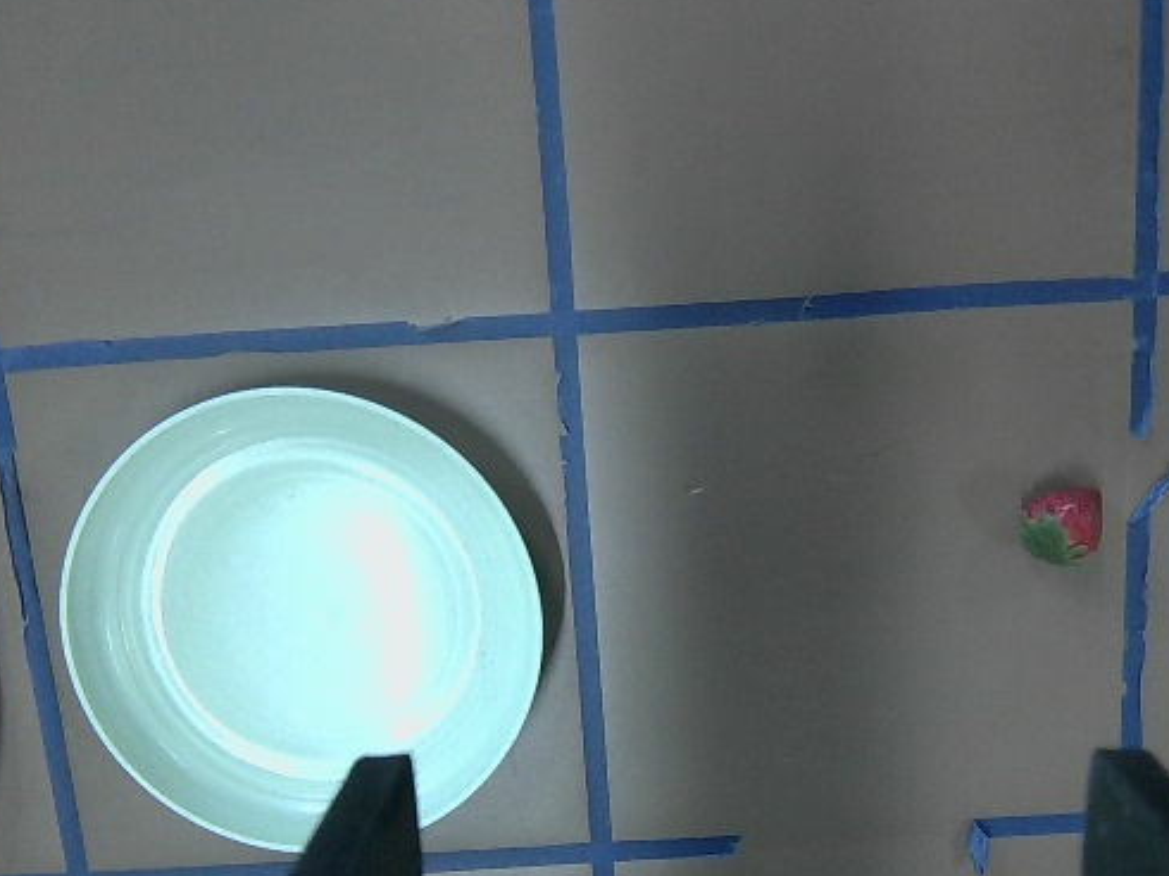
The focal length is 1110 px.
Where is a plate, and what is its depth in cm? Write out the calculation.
Location: (303, 589)
Edges: (68, 661), (530, 568)
Size in pixels = √((530 - 68)² + (661 - 568)²) = 471 px
Actual size ≈ 19.6 cm
Depth = focal length × actual size / size in pixels = 1110 × 19.6 / 471 = 46.2 cm
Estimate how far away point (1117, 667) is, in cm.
48.9
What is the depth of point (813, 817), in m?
0.50
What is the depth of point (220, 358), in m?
0.46
